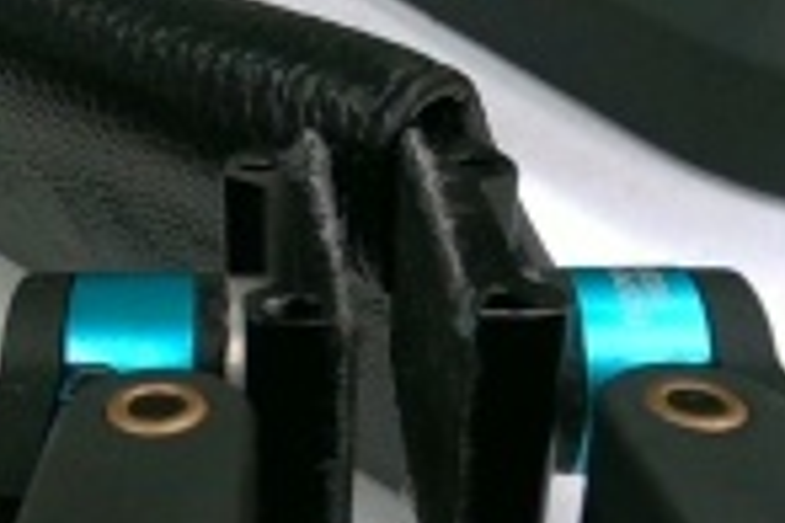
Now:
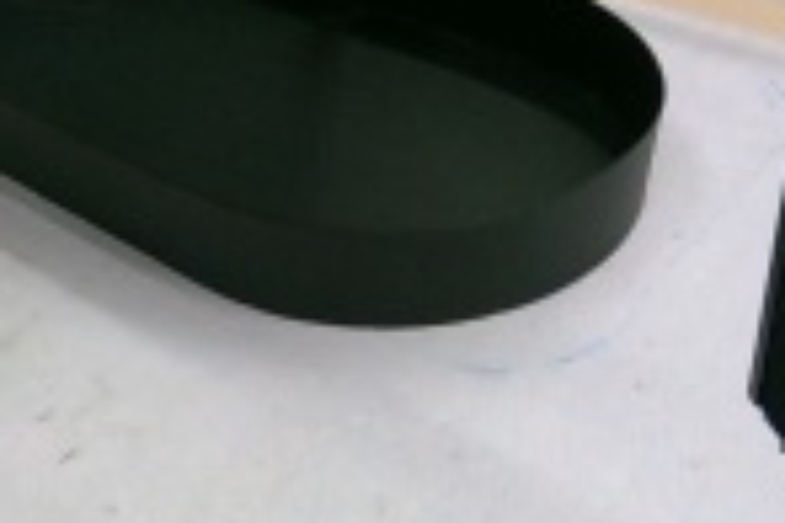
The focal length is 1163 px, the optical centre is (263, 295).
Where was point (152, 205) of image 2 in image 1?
[602, 42]
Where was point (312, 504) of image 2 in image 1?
out of view
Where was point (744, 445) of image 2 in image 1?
out of view
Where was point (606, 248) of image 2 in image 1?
out of view
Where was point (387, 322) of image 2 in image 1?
out of view
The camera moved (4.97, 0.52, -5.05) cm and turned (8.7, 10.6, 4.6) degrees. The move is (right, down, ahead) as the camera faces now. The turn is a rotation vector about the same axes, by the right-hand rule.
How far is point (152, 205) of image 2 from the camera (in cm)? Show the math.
Same point in image 1: (602, 42)
Lens distortion: small
Corrected for the turn = (602, 42) rotated by (-8.7, -10.6, -4.6) degrees = (360, 212)
Shift in x = 360 - 152 = 208 px
Pixels from centre = 360 - 263 = 97 px
Depth = (focal length * move right - pixels from centre * move ahead) / shift = (1163 * 4.97 - 97 * (-5.05)) / 208 = (5780.11 - (-489.85)) / 208 = 6269.96 / 208 = 30.1 cm
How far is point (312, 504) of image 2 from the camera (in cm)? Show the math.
Same point in image 1: out of view, so can't triangulate
Depth by eye ≈ 24.5 cm
